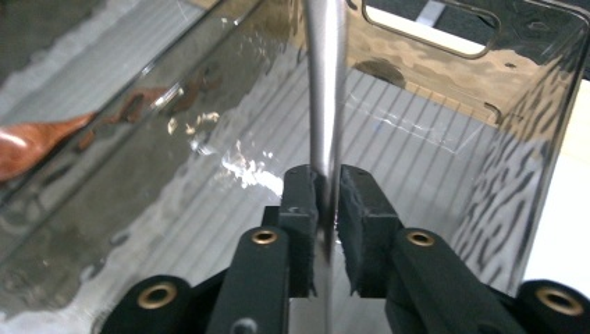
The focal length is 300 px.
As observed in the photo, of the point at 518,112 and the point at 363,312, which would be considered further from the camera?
the point at 518,112

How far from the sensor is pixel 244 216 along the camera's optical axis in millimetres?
185

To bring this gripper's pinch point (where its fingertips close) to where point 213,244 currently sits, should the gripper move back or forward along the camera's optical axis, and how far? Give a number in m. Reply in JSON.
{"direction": "forward", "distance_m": 0.066}

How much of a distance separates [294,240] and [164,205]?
0.436ft

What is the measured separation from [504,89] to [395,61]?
0.238 feet

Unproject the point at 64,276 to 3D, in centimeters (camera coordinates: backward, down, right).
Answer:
(-15.7, 5.7, -12.0)

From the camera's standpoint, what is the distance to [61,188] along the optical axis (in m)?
0.130

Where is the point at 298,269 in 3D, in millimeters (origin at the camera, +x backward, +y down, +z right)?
(-73, 25, 1)

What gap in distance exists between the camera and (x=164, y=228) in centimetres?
18.2

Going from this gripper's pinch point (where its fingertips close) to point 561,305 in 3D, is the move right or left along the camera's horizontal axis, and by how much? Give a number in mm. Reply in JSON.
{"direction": "right", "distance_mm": 39}

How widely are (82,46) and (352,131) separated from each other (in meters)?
0.239

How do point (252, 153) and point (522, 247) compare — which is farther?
point (252, 153)

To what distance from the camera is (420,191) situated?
7.37 inches

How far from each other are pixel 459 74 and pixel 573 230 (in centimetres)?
11.4

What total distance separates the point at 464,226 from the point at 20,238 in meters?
0.215

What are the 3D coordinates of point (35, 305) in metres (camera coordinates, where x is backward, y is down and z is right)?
(-0.152, 0.070, -0.131)

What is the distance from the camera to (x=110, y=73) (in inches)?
9.64

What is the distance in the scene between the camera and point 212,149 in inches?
7.70

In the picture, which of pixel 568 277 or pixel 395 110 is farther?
pixel 395 110

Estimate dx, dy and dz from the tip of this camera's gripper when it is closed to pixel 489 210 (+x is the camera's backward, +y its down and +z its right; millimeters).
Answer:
(-35, 15, 87)

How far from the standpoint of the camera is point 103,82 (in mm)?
241

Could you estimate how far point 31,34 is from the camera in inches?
9.07

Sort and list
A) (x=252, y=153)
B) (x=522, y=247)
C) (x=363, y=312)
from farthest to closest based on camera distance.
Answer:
(x=252, y=153), (x=363, y=312), (x=522, y=247)

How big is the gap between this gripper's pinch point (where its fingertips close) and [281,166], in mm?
88

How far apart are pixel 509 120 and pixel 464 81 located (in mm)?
39

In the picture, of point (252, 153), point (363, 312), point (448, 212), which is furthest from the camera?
point (252, 153)

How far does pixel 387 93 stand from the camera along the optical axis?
22.1 centimetres
